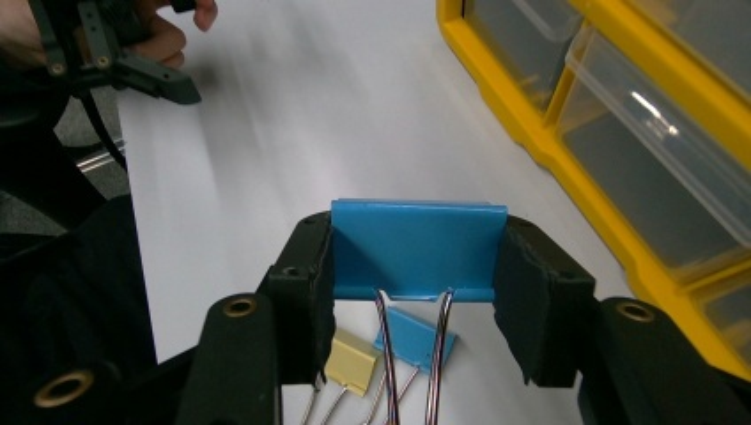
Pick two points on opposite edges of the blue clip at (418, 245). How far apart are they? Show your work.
Real size ≈ 2.2 cm
Opposite edges: (417, 299), (419, 201)
Size in pixels = √((419 − 417)² + (299 − 201)²) = 98 px
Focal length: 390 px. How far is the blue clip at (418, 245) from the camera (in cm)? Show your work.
Depth = focal length × real size ÷ size in pixels = 390 × 2.2 ÷ 98 = 8.8 cm
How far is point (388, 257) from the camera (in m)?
0.09
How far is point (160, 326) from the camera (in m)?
0.26
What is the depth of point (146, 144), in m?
0.32
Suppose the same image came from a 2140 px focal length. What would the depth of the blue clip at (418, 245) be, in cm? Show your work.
Depth = focal length × real size ÷ size in pixels = 2140 × 2.2 ÷ 98 = 48.0 cm
